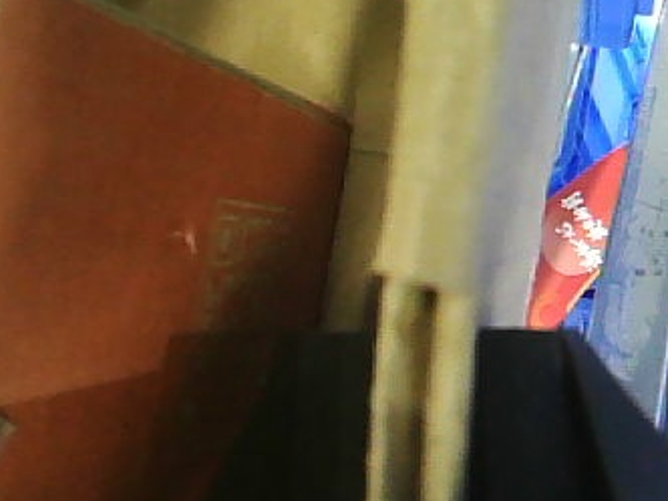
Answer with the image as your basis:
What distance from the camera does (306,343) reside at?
102mm

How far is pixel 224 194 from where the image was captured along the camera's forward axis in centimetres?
15.0

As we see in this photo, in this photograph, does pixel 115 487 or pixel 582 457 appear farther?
pixel 115 487

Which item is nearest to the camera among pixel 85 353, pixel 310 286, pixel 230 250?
pixel 85 353

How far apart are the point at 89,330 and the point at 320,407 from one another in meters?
0.040

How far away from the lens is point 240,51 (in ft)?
0.895

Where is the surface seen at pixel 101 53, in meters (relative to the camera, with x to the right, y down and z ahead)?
(-0.028, -0.024, 0.120)

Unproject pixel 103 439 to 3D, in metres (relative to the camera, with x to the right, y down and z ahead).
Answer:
(-0.028, 0.023, 0.131)

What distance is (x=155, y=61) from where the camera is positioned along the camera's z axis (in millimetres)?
128

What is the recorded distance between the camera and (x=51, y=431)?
0.404ft

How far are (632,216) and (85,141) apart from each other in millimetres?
406

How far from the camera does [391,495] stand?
8.4cm

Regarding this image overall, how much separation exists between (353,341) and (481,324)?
13 mm

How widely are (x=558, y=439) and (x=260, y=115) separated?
8.0 centimetres

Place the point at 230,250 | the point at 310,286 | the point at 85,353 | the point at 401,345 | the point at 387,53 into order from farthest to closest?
the point at 387,53
the point at 310,286
the point at 230,250
the point at 85,353
the point at 401,345

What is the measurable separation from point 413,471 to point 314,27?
0.199 m

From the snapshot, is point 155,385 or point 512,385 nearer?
point 512,385

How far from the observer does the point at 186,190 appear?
13.8 centimetres

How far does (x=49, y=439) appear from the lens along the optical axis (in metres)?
0.123

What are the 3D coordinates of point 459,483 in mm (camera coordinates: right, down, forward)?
(10, 19, 84)

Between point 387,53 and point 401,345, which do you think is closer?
point 401,345

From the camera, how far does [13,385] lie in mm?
119
